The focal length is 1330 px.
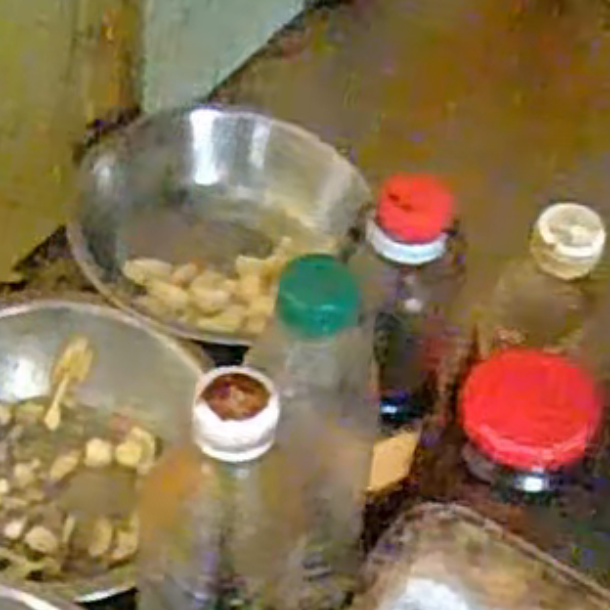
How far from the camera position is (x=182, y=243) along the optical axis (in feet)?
2.701

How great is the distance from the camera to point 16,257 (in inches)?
31.70

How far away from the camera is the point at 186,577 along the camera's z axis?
23.20 inches

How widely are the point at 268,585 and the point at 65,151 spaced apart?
1.076 feet

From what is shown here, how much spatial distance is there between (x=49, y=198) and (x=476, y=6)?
1.579 feet

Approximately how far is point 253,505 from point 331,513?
0.039 metres

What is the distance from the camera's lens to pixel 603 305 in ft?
2.159

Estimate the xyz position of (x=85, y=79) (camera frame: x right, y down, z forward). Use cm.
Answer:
(-13.1, -13.4, 79.0)

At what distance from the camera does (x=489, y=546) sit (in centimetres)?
65.7

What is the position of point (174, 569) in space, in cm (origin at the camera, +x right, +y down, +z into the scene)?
(-5.8, 11.9, 58.9)

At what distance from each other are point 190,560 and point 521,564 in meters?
0.169

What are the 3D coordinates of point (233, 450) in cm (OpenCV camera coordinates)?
(-2.6, 5.3, 48.1)

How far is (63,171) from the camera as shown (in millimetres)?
811

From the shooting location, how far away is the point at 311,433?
2.025 feet

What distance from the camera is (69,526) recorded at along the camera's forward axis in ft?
2.255

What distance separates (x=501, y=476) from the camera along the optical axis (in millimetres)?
664

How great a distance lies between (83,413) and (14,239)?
5.01 inches
